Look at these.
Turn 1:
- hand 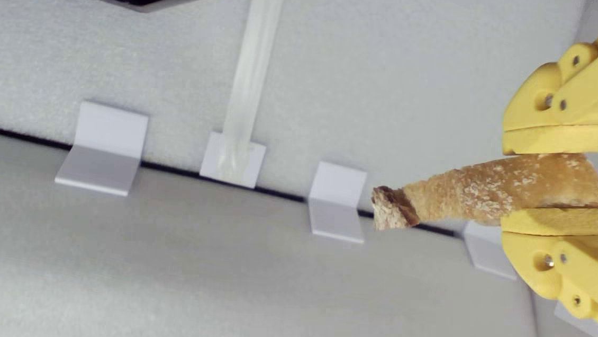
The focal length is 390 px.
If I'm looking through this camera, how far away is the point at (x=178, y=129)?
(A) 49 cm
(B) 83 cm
A

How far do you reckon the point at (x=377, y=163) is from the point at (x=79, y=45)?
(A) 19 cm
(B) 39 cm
B

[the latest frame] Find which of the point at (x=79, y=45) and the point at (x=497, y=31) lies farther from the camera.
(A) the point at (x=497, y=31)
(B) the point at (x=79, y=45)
A

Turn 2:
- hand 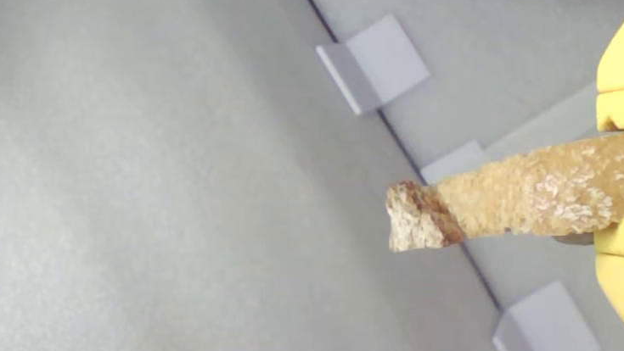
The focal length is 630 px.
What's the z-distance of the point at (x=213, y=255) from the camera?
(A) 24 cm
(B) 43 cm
B

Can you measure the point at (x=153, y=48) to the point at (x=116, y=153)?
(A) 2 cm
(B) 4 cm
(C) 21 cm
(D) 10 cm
D

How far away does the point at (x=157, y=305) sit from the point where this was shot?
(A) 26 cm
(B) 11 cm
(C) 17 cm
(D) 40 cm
D

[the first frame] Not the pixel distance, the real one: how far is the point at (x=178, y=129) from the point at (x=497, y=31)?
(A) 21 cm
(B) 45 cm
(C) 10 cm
B

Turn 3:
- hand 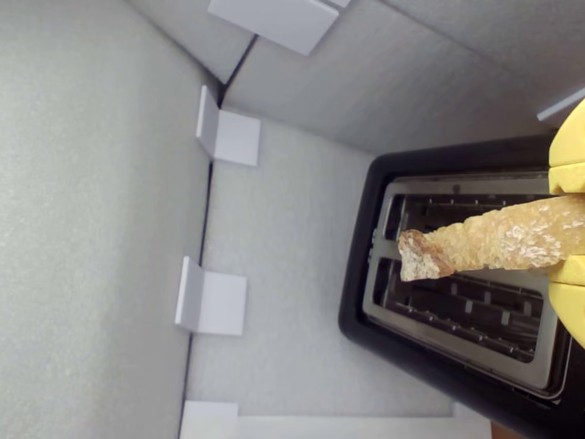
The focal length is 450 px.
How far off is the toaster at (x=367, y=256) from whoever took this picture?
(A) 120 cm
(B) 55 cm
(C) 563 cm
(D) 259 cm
B

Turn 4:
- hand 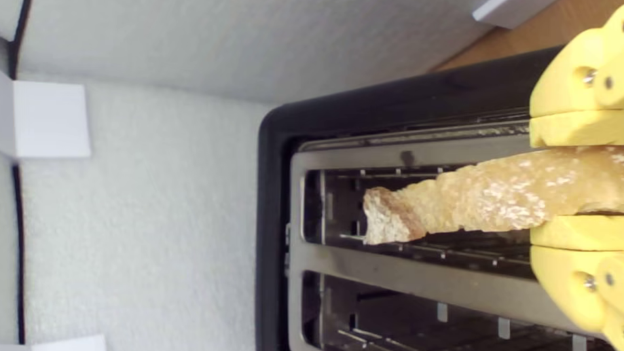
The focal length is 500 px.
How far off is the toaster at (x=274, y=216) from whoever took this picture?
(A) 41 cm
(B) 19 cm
A

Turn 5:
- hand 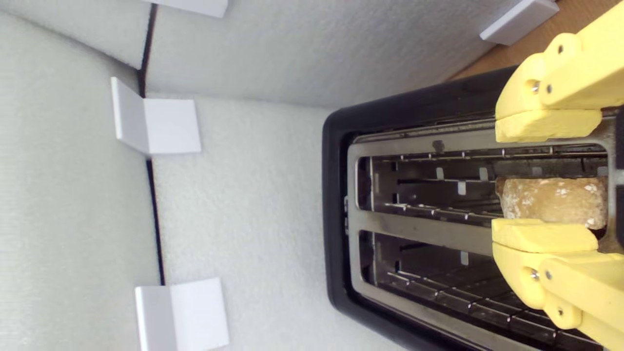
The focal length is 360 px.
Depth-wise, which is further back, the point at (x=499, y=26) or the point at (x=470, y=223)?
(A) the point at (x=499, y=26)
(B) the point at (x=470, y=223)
A

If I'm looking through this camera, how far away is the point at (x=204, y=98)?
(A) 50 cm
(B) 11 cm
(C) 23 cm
A

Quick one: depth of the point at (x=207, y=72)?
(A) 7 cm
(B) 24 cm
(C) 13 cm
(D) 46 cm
D

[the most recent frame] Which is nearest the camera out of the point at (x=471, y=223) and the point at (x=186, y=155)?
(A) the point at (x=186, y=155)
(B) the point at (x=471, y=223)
B

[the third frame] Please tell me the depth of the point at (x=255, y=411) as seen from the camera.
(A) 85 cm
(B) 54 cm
B

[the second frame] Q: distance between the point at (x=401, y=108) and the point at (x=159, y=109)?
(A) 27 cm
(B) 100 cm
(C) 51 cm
A

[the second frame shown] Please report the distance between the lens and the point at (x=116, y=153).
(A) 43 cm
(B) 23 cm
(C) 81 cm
A

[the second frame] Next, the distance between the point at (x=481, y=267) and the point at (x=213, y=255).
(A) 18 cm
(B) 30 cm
B

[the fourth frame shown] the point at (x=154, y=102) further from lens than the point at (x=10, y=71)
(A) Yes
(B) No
A

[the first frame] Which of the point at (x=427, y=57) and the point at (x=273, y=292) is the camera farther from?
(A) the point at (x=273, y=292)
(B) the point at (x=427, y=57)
B

